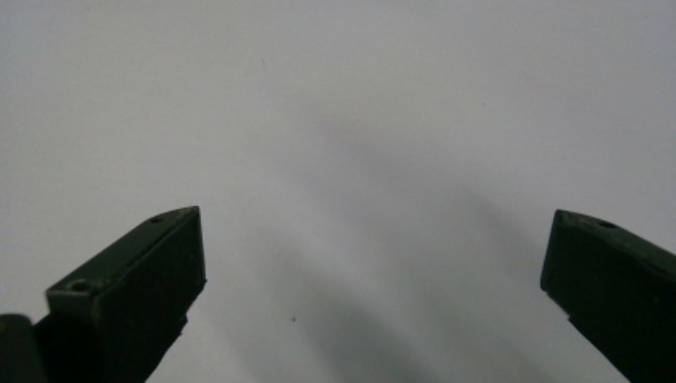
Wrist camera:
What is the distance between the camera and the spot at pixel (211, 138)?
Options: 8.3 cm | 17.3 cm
17.3 cm
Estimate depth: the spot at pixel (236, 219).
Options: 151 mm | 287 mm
151 mm
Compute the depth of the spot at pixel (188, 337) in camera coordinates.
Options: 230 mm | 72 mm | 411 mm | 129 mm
129 mm
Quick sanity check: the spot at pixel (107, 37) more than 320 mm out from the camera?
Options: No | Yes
No
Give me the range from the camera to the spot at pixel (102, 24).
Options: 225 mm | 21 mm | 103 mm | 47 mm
225 mm
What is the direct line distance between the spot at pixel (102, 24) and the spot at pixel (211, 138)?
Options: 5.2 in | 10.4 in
5.2 in
